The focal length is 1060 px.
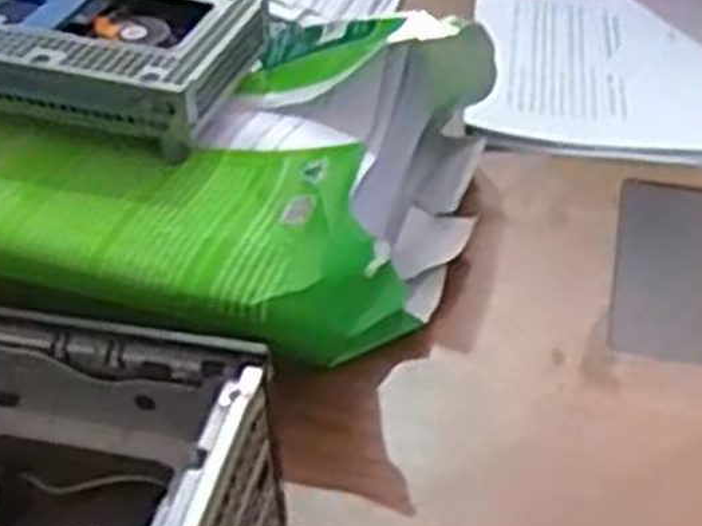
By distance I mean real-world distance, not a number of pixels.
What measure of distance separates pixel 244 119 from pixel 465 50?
0.131 meters

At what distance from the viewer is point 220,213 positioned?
51.4 cm

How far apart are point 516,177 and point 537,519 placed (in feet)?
0.772

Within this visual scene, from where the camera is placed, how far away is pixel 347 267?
466 millimetres

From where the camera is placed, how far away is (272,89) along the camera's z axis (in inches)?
24.19

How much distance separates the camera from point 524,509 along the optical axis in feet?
1.472

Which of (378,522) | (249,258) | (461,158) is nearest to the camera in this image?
(378,522)

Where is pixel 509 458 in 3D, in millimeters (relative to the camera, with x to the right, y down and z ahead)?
(70, 86, 470)

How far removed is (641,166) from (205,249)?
0.947ft

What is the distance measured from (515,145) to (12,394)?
1.126ft

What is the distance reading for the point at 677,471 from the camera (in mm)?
463

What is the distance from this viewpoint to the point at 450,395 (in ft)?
1.629

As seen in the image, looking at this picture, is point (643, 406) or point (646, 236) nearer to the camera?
point (643, 406)

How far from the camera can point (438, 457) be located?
1.544ft

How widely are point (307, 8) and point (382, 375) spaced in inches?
13.64

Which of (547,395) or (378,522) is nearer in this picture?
(378,522)

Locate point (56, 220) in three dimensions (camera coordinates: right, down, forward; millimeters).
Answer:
(-145, -21, 531)

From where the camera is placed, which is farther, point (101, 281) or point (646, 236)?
point (646, 236)

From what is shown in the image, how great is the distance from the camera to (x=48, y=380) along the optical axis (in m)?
0.408

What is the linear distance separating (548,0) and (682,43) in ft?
0.369

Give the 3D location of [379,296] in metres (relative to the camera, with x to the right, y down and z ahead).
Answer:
(0.013, 0.014, 0.458)

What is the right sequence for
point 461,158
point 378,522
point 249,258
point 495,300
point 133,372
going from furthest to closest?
point 461,158 → point 495,300 → point 249,258 → point 378,522 → point 133,372

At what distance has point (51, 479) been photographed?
1.437ft
